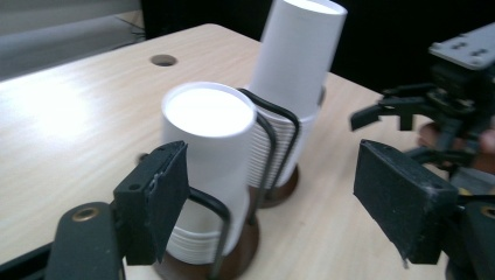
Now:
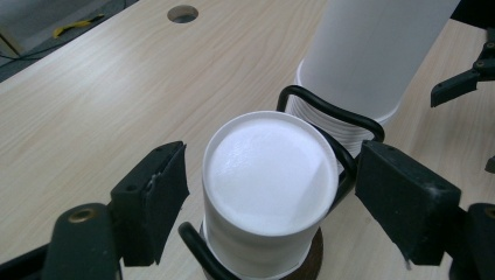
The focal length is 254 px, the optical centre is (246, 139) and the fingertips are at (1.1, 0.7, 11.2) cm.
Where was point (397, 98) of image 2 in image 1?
[312, 104]
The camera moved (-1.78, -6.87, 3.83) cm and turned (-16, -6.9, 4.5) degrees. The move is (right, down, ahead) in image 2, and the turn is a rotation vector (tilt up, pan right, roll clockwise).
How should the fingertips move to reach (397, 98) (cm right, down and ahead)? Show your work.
Same point in image 1: (312, 104)
Lens distortion: small
Without the rotation = (312, 104) rotated by (16, 6.9, -4.5) degrees = (347, 16)
Parallax in y = 16 - 98 = -82 px
Pixels from centre = 16 - 139 = -123 px
Depth = (focal length × move down - pixels from centre × move ahead) / parallax = (254 × (-6.87) - (-123) × 3.83) / (-82) = (-1744.98 - (-471.09)) / (-82) = -1273.89 / (-82) = 15.5 cm
Right of the camera = (x - centre x) × depth / focal length = (397 - 246) × 15.5 / 254 = 9.2 cm
Down from the camera = (y - centre y) × depth / focal length = (98 - 139) × 15.5 / 254 = -2.5 cm
Offset = (right, down, depth) - fingertips = (9.2, -2.5, 15.5) - (1.1, 0.7, 11.2) = (8.1, -3.2, 4.3) cm
Between the fingers? no
